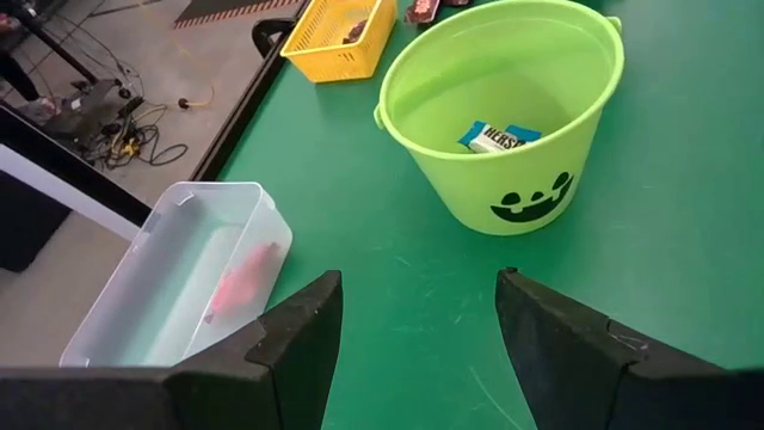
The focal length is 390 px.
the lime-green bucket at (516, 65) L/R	Right
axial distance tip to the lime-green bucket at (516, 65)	0.23 metres
